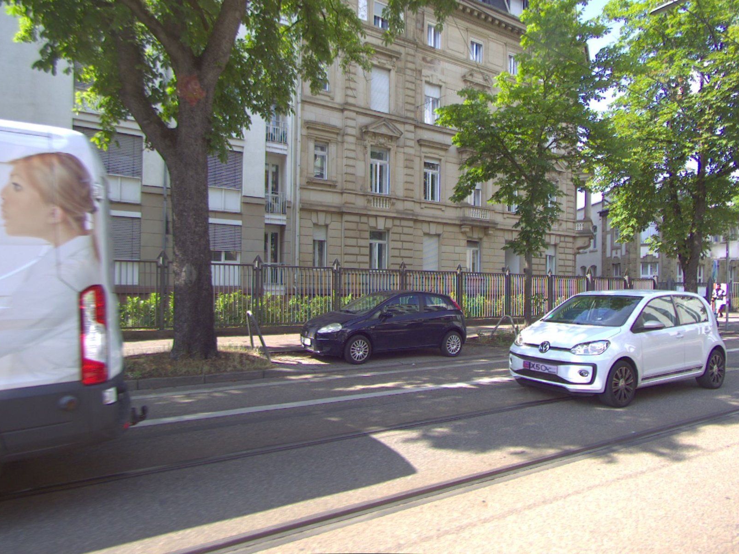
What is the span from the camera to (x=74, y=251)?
293cm

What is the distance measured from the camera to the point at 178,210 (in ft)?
26.3

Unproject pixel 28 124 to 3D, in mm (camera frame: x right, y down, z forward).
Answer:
(-2131, -918, 2848)

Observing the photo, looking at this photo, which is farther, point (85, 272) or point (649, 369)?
point (649, 369)

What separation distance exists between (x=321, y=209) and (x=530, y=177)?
33.6 feet

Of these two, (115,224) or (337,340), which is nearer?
(115,224)

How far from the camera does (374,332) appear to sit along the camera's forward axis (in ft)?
31.5

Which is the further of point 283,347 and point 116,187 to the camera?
point 283,347

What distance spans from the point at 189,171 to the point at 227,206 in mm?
11127

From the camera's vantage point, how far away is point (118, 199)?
3.14m

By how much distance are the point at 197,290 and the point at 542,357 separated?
588cm

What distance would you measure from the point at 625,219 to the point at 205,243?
16.9 meters

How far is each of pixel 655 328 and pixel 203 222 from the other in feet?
24.6

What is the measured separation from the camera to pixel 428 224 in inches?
935

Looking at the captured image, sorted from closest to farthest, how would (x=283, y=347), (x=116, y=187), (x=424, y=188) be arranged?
(x=116, y=187), (x=283, y=347), (x=424, y=188)

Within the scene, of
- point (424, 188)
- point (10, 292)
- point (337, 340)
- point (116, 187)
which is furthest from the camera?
point (424, 188)

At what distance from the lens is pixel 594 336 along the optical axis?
589 cm

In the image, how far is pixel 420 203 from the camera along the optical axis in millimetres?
23490

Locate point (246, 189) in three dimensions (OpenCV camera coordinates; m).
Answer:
(-5.11, -3.48, 18.95)

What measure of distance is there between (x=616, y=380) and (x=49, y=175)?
6.31 metres

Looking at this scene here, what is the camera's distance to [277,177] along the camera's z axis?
20.5 metres

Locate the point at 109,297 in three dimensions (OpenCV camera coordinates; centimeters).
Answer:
(-177, 13, 309)

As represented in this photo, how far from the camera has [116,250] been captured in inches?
120
